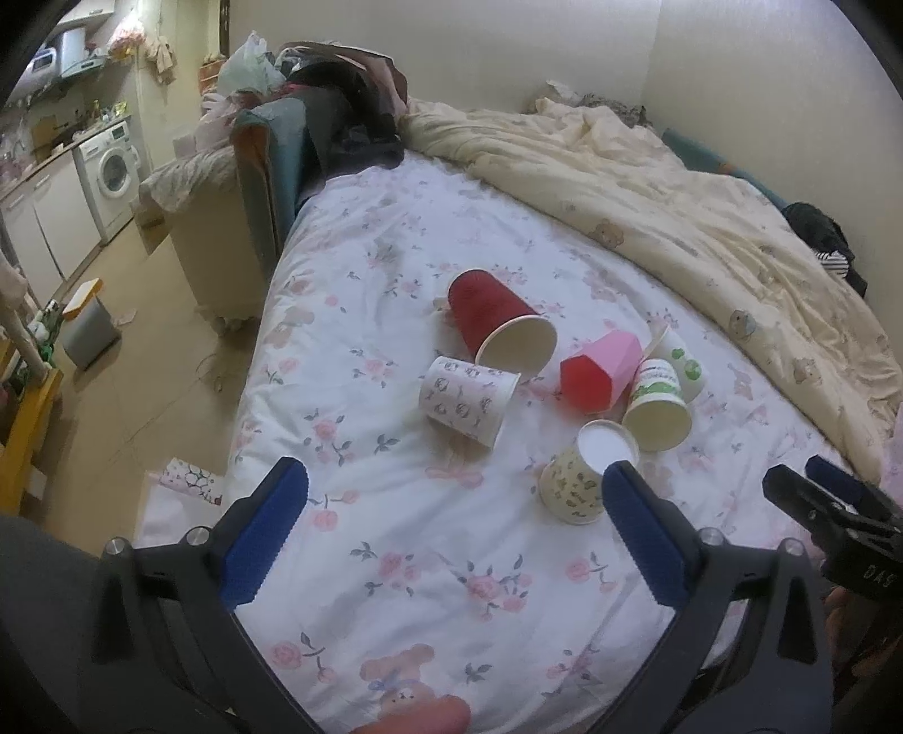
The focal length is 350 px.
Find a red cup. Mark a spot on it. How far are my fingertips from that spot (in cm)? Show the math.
Where the fingertips would meet: at (453, 453), depth ≈ 13.1 cm
Red cup: at (506, 335), depth ≈ 30.5 cm
Ahead = object depth - fingertip depth = 30.5 - 13.1 = 17.4 cm
Right of the fingertips ≈ 4.7 cm
Down from the fingertips ≈ -5.9 cm
Distance = √(ahead² + right² + down²) = √(17.4² + 4.7² + (-5.9)²) = 19.0 cm
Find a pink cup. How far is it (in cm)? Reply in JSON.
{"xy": [600, 373], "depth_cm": 30.7}
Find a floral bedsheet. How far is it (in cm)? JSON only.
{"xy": [424, 574], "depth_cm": 21.9}
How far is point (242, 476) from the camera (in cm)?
23.3
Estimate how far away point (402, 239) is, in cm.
50.6
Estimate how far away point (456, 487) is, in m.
0.270
